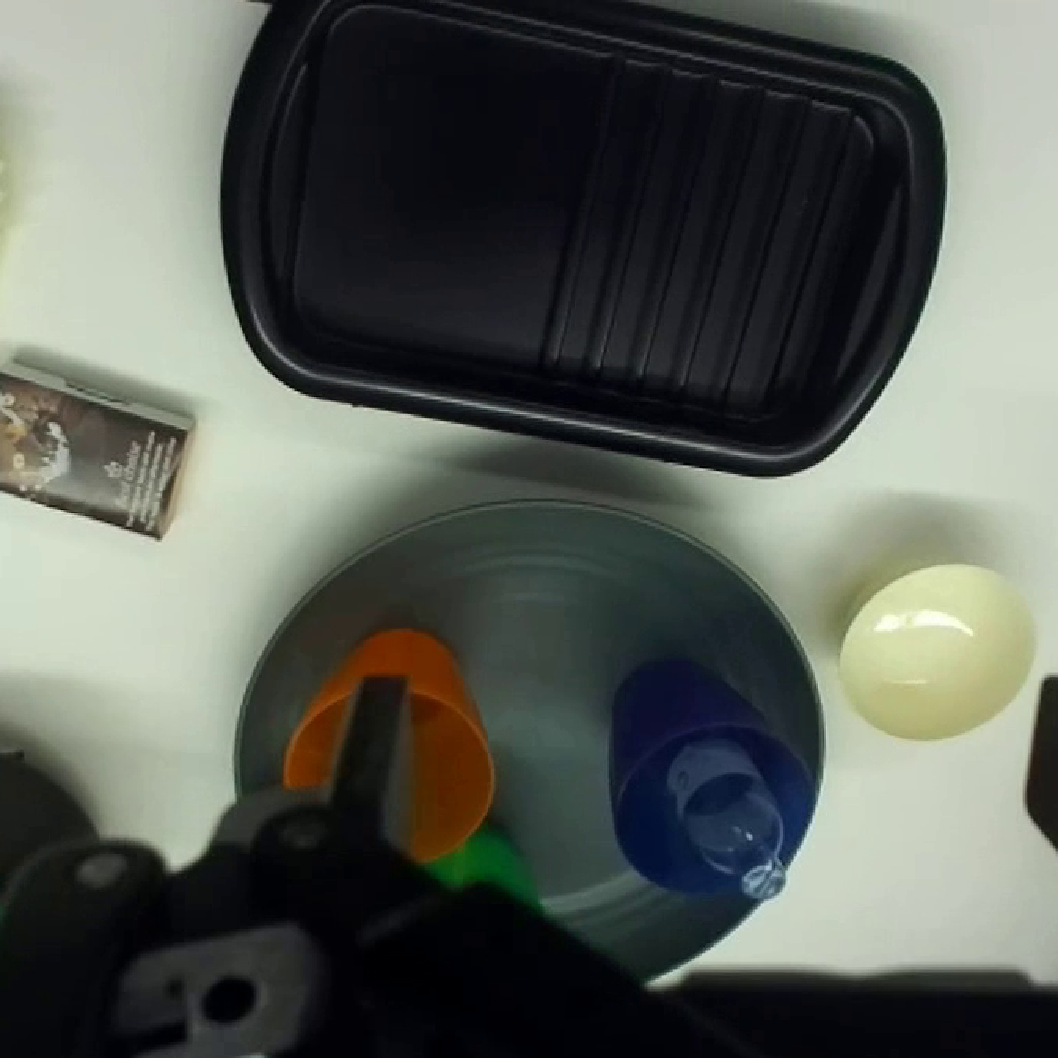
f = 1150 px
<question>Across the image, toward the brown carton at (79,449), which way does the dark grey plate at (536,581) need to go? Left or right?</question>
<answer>left</answer>
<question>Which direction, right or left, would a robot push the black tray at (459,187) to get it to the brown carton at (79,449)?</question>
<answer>left</answer>
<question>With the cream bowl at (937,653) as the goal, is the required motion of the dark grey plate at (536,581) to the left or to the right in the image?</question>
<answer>right</answer>
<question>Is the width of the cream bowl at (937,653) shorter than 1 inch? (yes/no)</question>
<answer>no</answer>
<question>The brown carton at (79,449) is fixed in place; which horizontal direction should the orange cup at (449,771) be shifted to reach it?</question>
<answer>left</answer>
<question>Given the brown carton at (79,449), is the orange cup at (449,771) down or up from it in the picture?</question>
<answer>down</answer>
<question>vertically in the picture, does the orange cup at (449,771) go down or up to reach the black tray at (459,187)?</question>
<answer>up</answer>
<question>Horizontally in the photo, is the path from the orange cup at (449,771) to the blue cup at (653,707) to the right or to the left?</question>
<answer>right</answer>
